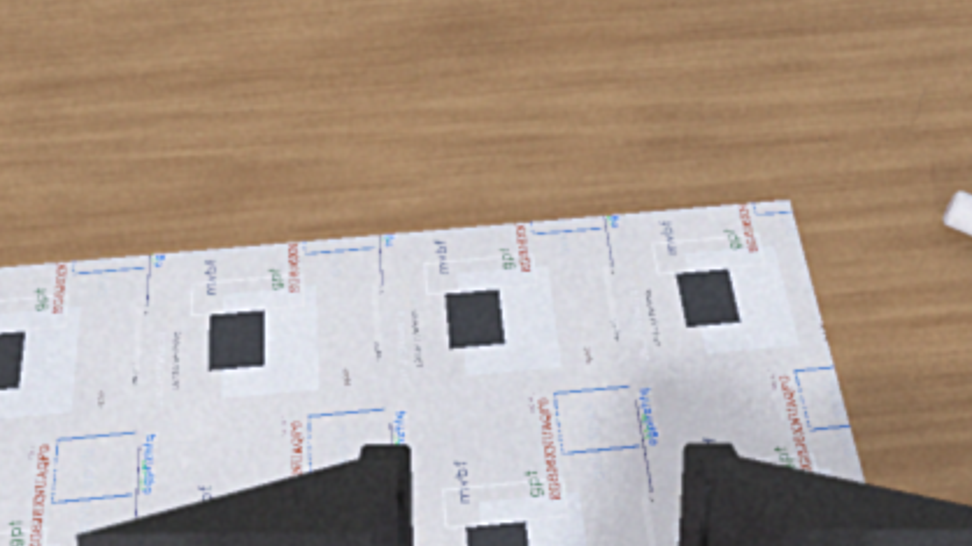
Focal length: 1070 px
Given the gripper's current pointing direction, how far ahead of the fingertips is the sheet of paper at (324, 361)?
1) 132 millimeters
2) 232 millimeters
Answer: 1) 132 millimeters
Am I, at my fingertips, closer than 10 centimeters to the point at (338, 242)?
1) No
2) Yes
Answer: 1) No
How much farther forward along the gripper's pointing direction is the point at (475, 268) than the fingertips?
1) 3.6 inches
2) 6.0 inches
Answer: 2) 6.0 inches
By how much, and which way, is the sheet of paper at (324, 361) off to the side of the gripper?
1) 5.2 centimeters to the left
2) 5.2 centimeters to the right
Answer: 1) 5.2 centimeters to the left
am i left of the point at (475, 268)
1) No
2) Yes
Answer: 1) No
